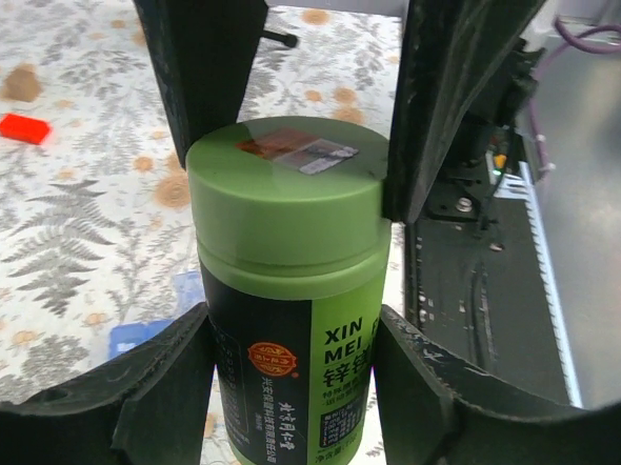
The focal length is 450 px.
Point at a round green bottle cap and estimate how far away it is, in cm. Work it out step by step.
Location: (286, 173)
Endpoints: (192, 196), (381, 193)
Size in pixels = sqrt((381 - 192)^2 + (196 - 193)^2) = 189 px
True size: about 4.0 cm
Depth = focal length * true size / size in pixels = 450 * 4.0 / 189 = 9.5 cm
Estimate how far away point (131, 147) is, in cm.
50.2
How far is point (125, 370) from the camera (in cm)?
8.8
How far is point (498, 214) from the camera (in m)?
0.47
